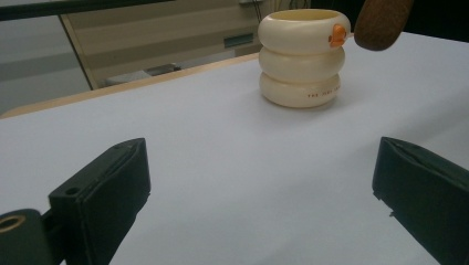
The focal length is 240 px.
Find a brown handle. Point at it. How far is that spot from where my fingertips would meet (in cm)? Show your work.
Where the fingertips would meet: at (255, 148), depth ≈ 11.4 cm
Brown handle: at (383, 16), depth ≈ 14.8 cm
Ahead = object depth − fingertip depth = 14.8 − 11.4 = 3.4 cm
Right of the fingertips ≈ 8.3 cm
Down from the fingertips ≈ -8.0 cm
Straight-line distance = √(ahead² + right² + down²) = √(3.4² + 8.3² + (-8.0)²) = 12.0 cm
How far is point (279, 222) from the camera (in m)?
0.167
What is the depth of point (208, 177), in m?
0.209
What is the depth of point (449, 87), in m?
0.315
